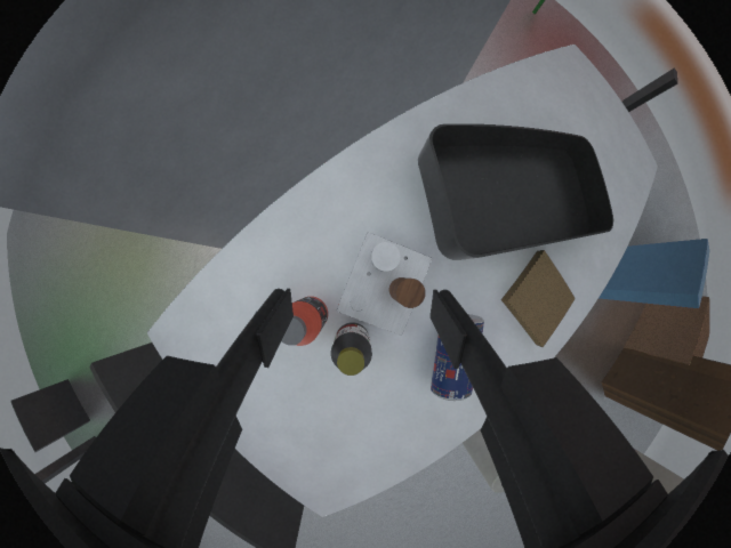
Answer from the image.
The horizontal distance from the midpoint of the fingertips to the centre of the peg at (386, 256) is 51 millimetres.
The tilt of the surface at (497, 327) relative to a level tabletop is 0°.
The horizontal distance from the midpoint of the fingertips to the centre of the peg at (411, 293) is 60 millimetres.
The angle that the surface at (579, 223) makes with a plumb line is 90°.
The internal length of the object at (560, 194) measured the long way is 373 millimetres.
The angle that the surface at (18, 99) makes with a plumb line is 0°.
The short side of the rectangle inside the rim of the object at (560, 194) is 188 millimetres.
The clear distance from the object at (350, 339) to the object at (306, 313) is 21 millimetres.
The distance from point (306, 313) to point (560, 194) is 508 millimetres.
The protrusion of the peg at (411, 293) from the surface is 67 millimetres.
